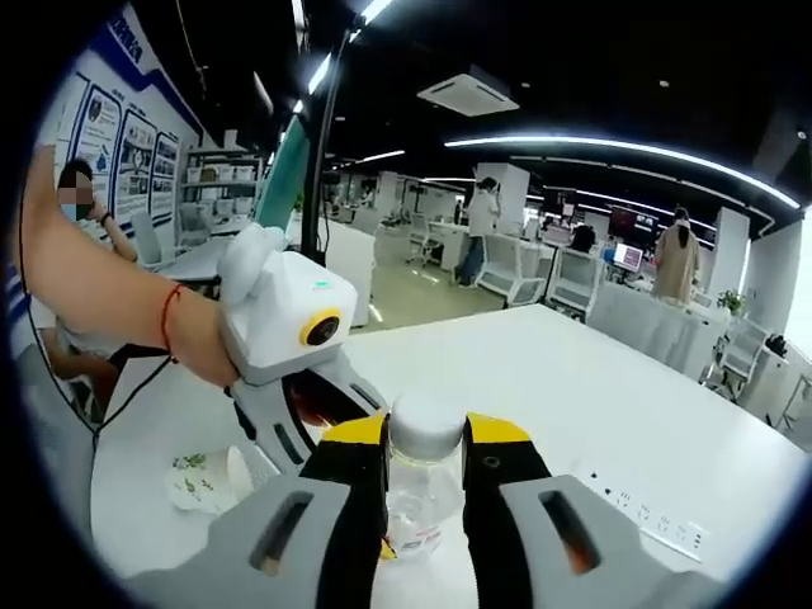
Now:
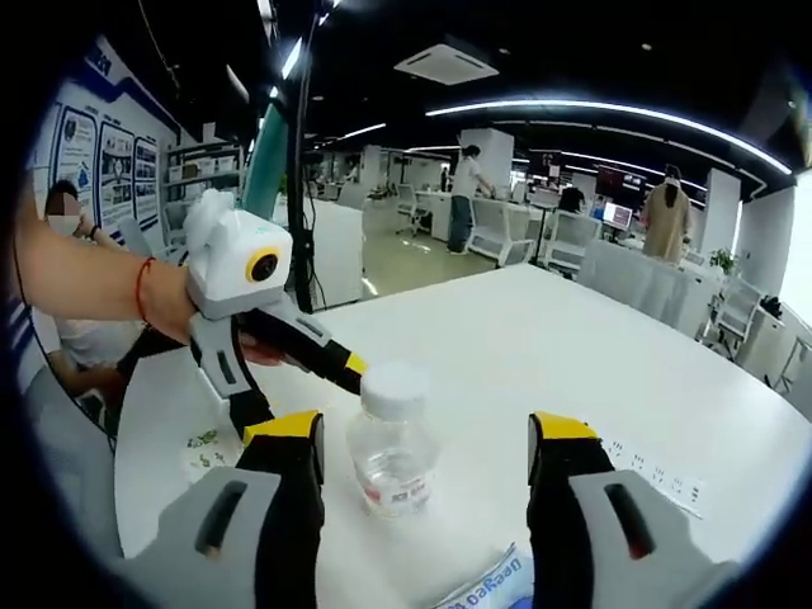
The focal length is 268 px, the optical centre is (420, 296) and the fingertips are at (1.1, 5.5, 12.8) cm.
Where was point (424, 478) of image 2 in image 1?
[441, 527]
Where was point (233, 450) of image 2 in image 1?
[221, 479]
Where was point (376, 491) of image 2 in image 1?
[390, 536]
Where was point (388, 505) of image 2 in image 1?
[399, 552]
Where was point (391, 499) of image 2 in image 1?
[403, 546]
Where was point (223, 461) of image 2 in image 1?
[212, 488]
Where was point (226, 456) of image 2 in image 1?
[214, 484]
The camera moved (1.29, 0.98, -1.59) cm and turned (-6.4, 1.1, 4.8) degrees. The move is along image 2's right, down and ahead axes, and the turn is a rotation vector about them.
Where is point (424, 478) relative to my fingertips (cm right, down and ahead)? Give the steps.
In image 1: (441, 527)
Lens distortion: too large to triangulate
Depth by eye ~ 14.0 cm
Right of the camera ~ 0.2 cm
Down from the camera ~ 11.5 cm
Offset = (right, down, depth) - fingertips = (0.2, 11.5, 14.0) - (1.1, 5.5, 12.8) = (-0.9, 6.0, 1.2) cm
Would closing now pinch that exact spot? no
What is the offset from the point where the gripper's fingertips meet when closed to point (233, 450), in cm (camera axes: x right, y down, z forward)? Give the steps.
In image 1: (221, 479)
Lens distortion: too large to triangulate
Depth by eye ~ 16.3 cm
Right of the camera ~ -16.5 cm
Down from the camera ~ 13.7 cm
Offset = (right, down, depth) - fingertips = (-16.5, 13.7, 16.3) - (1.1, 5.5, 12.8) = (-17.6, 8.2, 3.5) cm
Would closing now pinch that exact spot? no
